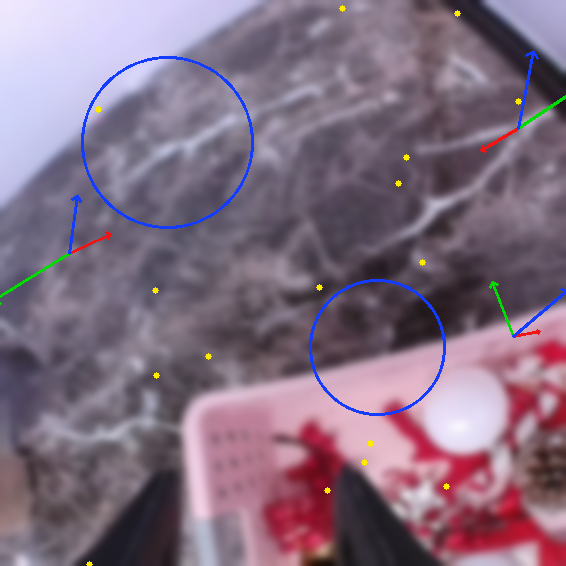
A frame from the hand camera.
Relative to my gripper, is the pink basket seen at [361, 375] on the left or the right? right
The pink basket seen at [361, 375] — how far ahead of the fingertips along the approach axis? about 7.4cm
